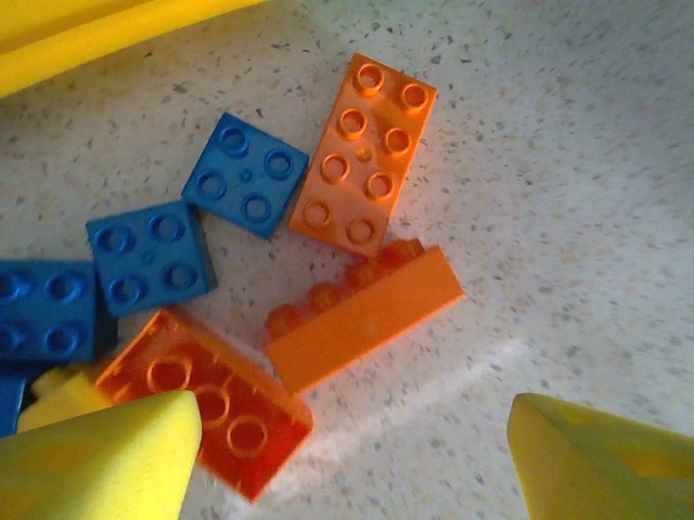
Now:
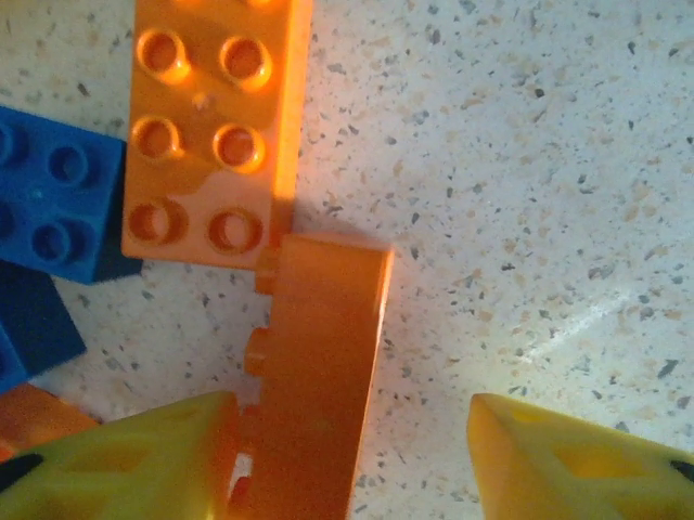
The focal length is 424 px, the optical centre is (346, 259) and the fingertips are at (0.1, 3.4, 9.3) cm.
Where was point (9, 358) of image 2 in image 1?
[199, 276]
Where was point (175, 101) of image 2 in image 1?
[351, 151]
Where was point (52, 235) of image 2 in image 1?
[252, 204]
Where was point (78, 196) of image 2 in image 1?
[275, 185]
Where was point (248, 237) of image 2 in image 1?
[366, 237]
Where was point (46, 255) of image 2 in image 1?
[243, 215]
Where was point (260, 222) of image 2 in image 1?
[376, 230]
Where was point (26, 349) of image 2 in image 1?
[205, 274]
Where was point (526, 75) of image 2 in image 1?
[524, 171]
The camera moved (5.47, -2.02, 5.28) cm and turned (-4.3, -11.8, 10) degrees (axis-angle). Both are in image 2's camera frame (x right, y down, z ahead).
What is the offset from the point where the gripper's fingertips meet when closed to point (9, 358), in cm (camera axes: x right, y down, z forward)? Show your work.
In image 1: (199, 276)
Lens distortion: small
With the camera's turn undone = (199, 276) rotated by (4.3, 11.8, -10) degrees = (293, 261)
Parallax in x = 293 - 9 = 284 px
Pixels from centre = 293 - 346 = -53 px
Depth = (focal length * move right - pixels from centre * move ahead) / parallax = (424 * 5.47 - (-53) * 5.28) / 284 = (2319.28 - (-279.84)) / 284 = 2599.12 / 284 = 9.2 cm
Right of the camera = (x - centre x) * depth / focal length = (9 - 346) * 9.2 / 424 = -7.3 cm
Down from the camera = (y - centre y) * depth / focal length = (358 - 259) * 9.2 / 424 = 2.1 cm
From the fingertips = (right, down, depth) - fingertips = (-7.3, 2.1, 9.2) - (0.1, 3.4, 9.3) = (-7.4, -1.3, -0.1) cm
Between the fingers? no
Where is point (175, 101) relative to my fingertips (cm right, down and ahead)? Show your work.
In image 1: (351, 151)
Lens distortion: small
With the camera's turn undone = (351, 151) rotated by (4.3, 11.8, -10) degrees = (418, 107)
Parallax in x = 418 - 175 = 243 px
Pixels from centre = 418 - 346 = 72 px
Depth = (focal length * move right - pixels from centre * move ahead) / parallax = (424 * 5.47 - 72 * 5.28) / 243 = (2319.28 - 380.16) / 243 = 1939.12 / 243 = 8.0 cm
Right of the camera = (x - centre x) * depth / focal length = (175 - 346) * 8.0 / 424 = -3.2 cm
Down from the camera = (y - centre y) * depth / focal length = (101 - 259) * 8.0 / 424 = -3.0 cm
From the fingertips = (right, down, depth) - fingertips = (-3.2, -3.0, 8.0) - (0.1, 3.4, 9.3) = (-3.3, -6.4, -1.3) cm
Between the fingers? no
